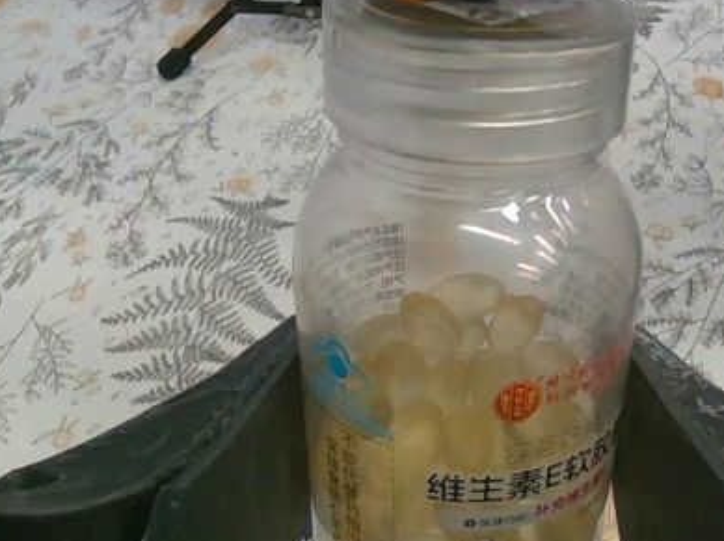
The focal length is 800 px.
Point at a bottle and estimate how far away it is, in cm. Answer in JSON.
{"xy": [466, 235], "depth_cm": 9.6}
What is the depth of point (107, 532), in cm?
6.1
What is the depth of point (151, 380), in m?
0.39
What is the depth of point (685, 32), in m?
0.55
